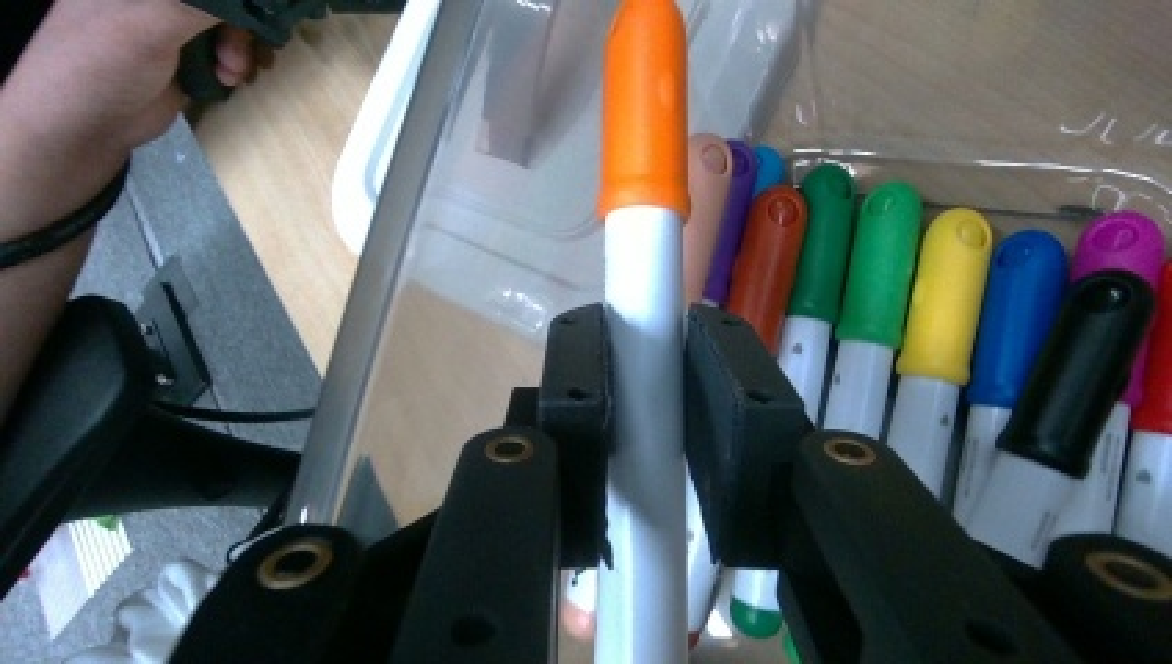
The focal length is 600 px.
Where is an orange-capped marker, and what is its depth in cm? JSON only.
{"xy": [775, 228], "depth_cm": 16.6}
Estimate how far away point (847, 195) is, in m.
0.17
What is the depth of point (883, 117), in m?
0.19
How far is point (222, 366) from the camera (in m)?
1.26
